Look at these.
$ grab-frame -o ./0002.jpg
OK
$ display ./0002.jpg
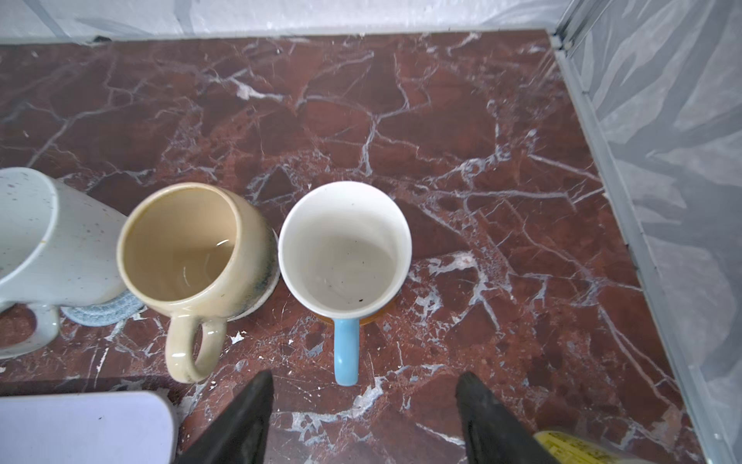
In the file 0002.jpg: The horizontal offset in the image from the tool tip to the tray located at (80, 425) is 0.241 metres left.
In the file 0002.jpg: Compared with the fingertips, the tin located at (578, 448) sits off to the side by 0.159 metres right.
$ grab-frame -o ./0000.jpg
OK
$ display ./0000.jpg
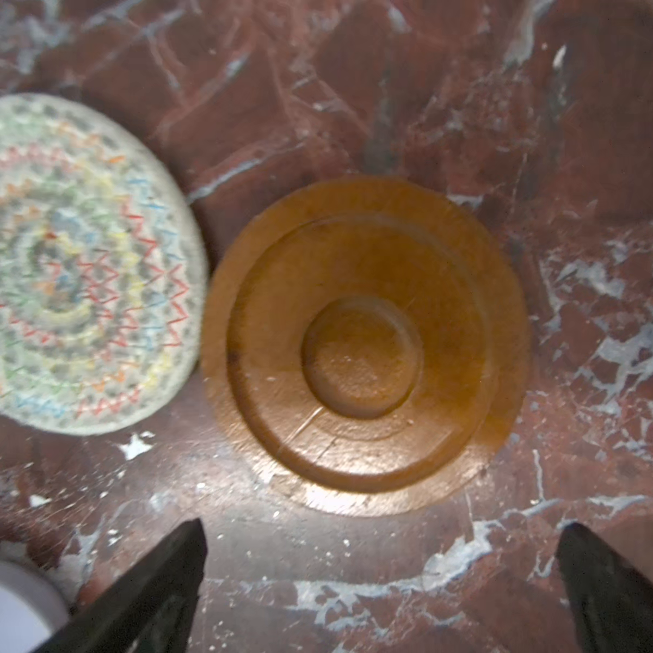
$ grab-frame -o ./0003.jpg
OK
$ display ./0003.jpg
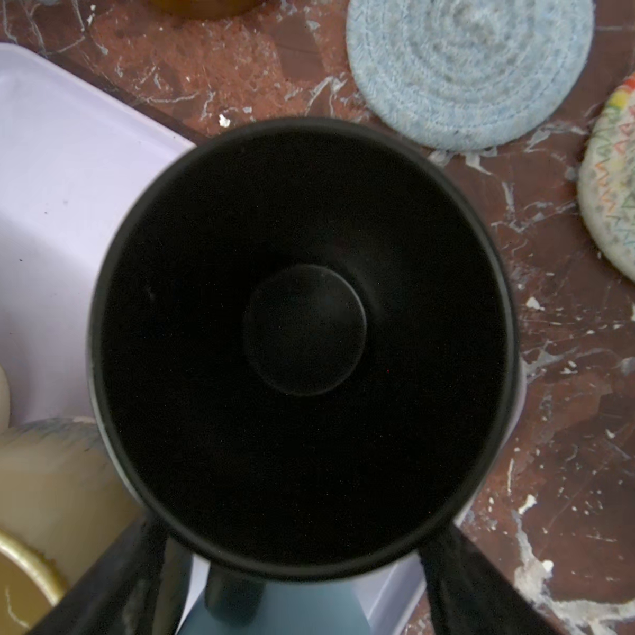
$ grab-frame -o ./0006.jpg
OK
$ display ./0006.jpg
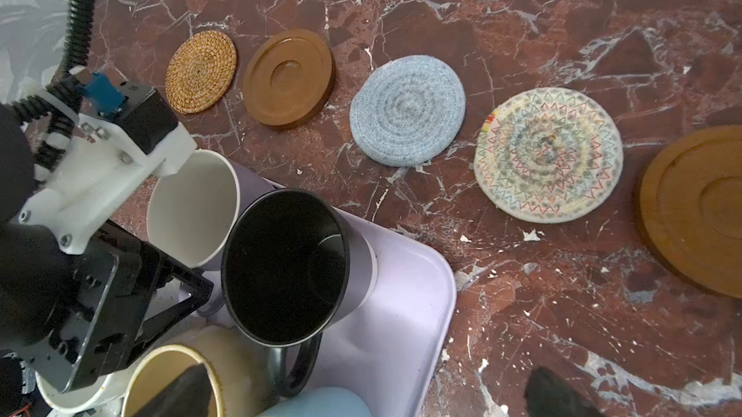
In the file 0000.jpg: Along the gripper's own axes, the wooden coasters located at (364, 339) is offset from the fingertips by 0.002 metres left, 0.028 metres up and 0.048 metres forward.
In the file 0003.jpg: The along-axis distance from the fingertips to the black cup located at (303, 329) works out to 0.085 metres.
